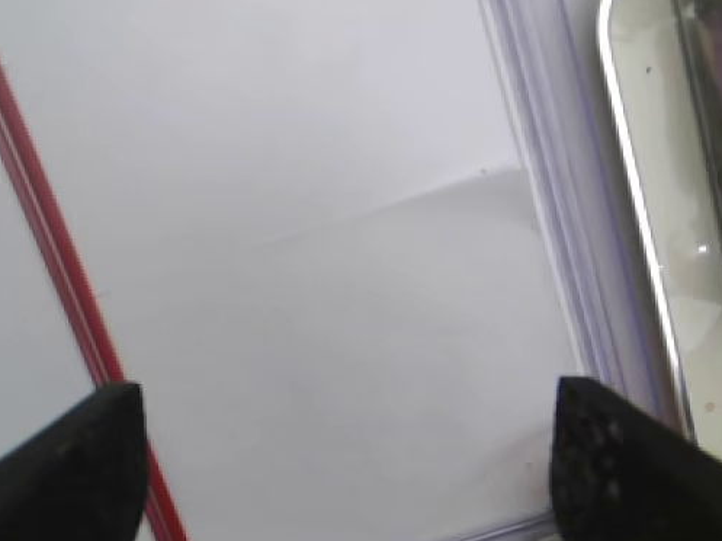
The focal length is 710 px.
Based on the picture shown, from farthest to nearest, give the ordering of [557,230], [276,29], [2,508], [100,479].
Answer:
1. [557,230]
2. [276,29]
3. [100,479]
4. [2,508]

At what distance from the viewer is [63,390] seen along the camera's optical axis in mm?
246

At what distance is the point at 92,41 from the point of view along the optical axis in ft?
0.734

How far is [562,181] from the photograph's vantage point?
244mm

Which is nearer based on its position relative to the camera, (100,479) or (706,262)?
(100,479)

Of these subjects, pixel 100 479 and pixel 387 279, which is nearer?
pixel 100 479

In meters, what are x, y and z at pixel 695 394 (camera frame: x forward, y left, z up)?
(0.261, -0.120, -0.045)

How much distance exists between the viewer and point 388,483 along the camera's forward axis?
0.263 m

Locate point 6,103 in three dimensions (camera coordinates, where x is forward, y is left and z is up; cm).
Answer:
(22.6, 11.3, 5.3)

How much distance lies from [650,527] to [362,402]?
17.2 centimetres

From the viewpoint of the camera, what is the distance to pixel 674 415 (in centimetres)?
26.0

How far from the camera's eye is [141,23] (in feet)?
0.734

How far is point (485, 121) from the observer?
9.38 inches

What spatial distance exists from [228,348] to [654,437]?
6.86 inches

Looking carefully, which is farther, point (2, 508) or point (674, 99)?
point (674, 99)

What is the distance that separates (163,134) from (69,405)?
10.0 centimetres

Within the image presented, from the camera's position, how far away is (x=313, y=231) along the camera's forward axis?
241 millimetres

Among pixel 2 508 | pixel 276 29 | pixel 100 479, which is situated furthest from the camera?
pixel 276 29

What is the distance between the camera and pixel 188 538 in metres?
0.261

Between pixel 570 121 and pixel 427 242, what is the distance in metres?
0.062

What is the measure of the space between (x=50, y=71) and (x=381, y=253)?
4.79 inches

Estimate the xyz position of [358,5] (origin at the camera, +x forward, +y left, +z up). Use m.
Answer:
(0.228, 0.001, 0.085)

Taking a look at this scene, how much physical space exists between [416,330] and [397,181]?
5.3 cm
